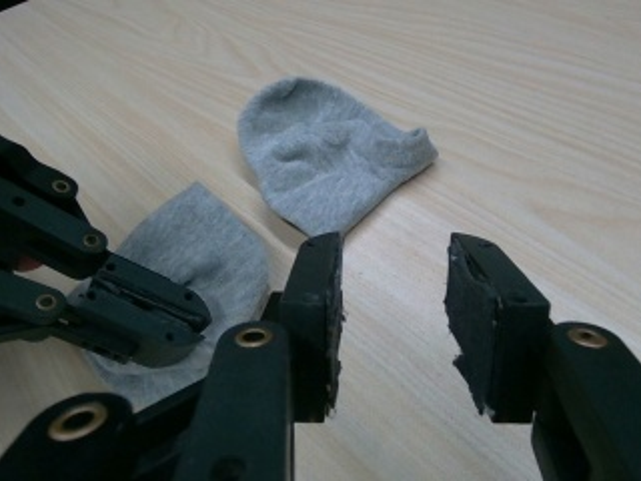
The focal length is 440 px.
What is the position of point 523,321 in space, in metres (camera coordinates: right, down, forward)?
(0.034, 0.014, 0.071)

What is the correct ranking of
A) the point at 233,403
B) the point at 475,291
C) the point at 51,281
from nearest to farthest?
1. the point at 233,403
2. the point at 475,291
3. the point at 51,281

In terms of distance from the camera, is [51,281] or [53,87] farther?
[53,87]

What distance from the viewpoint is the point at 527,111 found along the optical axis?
239 millimetres

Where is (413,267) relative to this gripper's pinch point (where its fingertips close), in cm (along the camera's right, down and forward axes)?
(2.2, 0.5, 7.7)

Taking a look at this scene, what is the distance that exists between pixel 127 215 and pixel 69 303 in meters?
0.102

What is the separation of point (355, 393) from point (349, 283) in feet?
0.156

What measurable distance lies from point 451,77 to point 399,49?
0.160 ft

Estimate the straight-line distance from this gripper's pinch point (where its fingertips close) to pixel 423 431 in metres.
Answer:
0.072

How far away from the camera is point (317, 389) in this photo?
7.6 cm

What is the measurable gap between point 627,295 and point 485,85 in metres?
0.152

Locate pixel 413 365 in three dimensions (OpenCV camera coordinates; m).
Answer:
(0.035, 0.047, 0.162)

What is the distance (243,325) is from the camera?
0.072 meters

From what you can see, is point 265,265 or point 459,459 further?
point 265,265

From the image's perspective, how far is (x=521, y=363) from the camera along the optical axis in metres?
0.072

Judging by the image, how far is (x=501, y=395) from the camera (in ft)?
0.245

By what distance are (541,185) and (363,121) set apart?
9.7 centimetres

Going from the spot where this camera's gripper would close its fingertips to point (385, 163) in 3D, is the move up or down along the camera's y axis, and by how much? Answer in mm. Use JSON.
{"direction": "up", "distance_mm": 44}

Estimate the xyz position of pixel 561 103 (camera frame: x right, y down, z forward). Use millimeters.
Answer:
(139, -79, 239)

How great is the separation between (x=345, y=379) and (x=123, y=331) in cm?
7.9

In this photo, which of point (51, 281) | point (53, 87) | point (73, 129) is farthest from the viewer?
point (53, 87)

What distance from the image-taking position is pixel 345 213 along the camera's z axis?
0.199 meters

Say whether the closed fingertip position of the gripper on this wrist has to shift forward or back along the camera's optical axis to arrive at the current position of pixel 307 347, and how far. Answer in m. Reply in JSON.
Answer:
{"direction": "back", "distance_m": 0.037}

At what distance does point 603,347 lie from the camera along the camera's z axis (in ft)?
0.208

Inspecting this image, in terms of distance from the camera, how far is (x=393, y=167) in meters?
0.210

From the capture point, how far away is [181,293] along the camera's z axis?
16.8 centimetres
